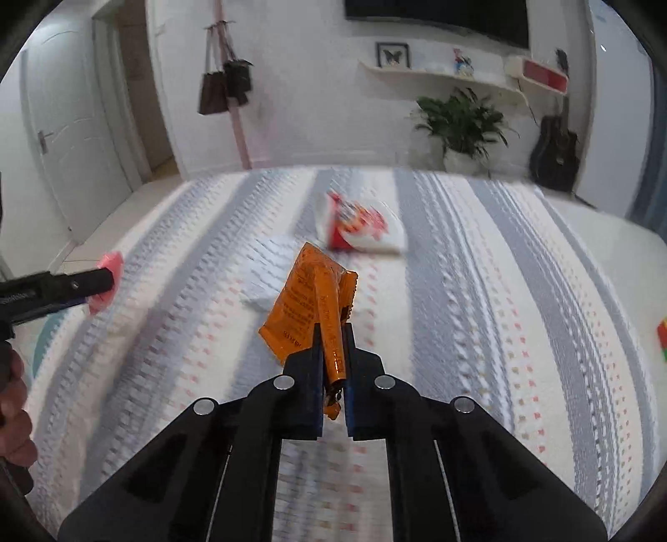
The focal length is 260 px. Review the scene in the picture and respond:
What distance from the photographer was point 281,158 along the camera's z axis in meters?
1.526

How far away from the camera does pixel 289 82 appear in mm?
1168

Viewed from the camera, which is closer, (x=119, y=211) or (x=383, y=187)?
(x=383, y=187)

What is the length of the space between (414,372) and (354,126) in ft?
4.906

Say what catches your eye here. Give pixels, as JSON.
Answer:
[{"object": "orange wrapper", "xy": [311, 300]}]

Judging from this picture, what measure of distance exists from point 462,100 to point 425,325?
139.2 cm

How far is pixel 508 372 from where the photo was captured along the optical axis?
0.138 meters

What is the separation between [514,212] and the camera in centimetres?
28.1

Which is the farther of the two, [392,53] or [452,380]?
[392,53]

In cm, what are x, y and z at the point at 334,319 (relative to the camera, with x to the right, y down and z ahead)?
(0.0, 1.8, 9.4)

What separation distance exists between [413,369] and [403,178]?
0.284 metres

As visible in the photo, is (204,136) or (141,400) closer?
(141,400)

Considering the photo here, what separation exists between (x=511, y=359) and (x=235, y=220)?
0.320 meters

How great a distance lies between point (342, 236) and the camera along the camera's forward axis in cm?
23.7

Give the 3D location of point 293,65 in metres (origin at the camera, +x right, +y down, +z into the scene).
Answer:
(-0.228, -1.158, 1.091)

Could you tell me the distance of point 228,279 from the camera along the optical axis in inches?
9.03

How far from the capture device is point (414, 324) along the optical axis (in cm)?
17.8

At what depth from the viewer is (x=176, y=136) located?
1.436 meters
